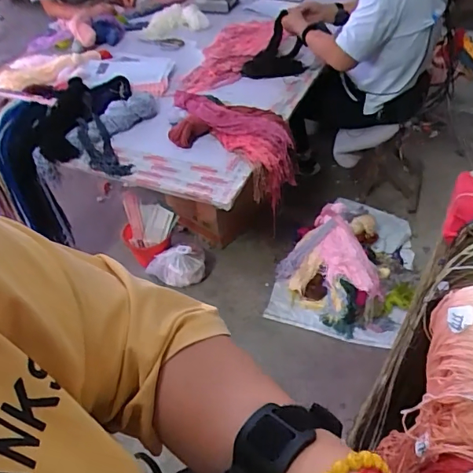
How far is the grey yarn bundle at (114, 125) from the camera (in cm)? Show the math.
Edges: (77, 161), (155, 98)
Actual size ≈ 28.7 cm
Size in pixels = √((155 − 77)² + (161 − 98)²) = 100 px
Focal length ≈ 460 px
Distance from the camera = focal length × actual size ÷ size in pixels = 460 × 28.7 ÷ 100 = 132.0 cm
